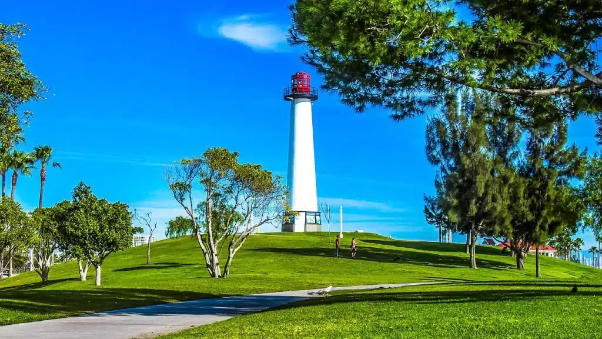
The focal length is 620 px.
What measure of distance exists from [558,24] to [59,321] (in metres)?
14.7

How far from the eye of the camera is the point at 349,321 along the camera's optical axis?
13.8m

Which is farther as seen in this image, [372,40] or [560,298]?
[560,298]

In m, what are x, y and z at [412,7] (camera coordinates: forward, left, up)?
(13.01, -2.37, 3.41)

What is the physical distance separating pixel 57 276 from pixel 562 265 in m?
51.6

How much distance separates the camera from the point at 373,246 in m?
70.8

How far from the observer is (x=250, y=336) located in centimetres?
1210

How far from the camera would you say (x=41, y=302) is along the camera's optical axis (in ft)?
71.3

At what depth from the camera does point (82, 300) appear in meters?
22.7

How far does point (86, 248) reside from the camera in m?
39.4

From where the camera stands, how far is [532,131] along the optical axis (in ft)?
164

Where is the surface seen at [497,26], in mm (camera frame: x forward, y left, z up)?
(13078, -4176, 3027)

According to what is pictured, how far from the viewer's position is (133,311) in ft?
63.2

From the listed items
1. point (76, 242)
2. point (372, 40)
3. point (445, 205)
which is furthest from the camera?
point (445, 205)

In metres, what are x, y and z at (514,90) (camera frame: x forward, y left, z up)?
(15.27, -5.30, 1.95)

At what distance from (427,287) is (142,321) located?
1547cm

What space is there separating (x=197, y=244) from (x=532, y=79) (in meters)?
63.3

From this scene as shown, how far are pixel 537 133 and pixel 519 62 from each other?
37196mm

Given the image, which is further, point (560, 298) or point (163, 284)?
point (163, 284)

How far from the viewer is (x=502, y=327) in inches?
472

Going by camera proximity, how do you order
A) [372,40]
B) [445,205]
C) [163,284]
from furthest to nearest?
1. [445,205]
2. [163,284]
3. [372,40]

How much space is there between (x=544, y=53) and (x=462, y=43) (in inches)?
158

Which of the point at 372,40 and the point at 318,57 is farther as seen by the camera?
the point at 318,57
